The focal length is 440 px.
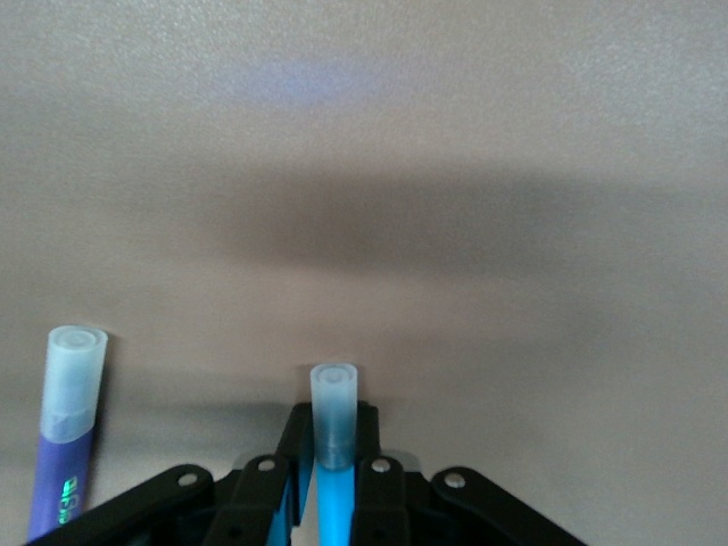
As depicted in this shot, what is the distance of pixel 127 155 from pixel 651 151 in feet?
0.502

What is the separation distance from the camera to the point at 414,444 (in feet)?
0.538

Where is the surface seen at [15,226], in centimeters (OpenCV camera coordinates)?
(-10.2, -1.4, 12.7)

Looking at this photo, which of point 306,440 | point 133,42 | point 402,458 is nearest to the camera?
point 133,42

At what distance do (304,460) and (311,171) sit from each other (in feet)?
0.291

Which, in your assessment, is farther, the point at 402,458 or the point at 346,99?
the point at 402,458

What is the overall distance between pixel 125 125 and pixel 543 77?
0.116 meters

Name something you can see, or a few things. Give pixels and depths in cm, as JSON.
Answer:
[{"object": "blue marker", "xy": [334, 423], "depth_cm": 14.1}, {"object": "purple marker", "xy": [66, 421], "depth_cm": 13.9}]

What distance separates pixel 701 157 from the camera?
0.134 m

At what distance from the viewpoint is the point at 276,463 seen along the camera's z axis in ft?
0.391

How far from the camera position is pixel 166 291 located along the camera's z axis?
0.448 feet

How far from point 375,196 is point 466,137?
3.1 centimetres

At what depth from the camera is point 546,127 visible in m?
0.127

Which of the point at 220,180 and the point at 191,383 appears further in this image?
the point at 191,383

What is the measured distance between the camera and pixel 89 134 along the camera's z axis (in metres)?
0.120

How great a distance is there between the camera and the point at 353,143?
12.5 cm

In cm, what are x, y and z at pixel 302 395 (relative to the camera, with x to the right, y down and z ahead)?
(-2.3, 4.2, 15.3)

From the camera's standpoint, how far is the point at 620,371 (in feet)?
0.522
